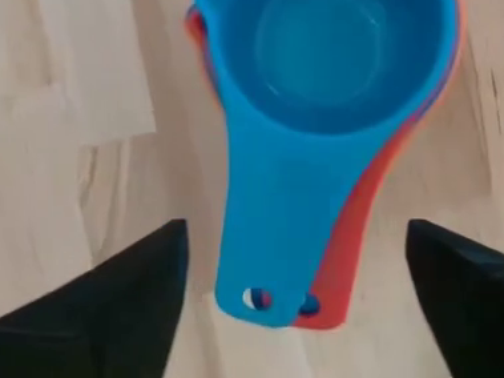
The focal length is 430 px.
[request] Follow the gripper's pointing line: does it get within 3 cm of the light blue cup? Write 1 for yes and 0 for no.
[reply] 0
[request] By how much should the gripper move forward to bring its tips level with the light blue cup?
[reply] 5.7 cm.
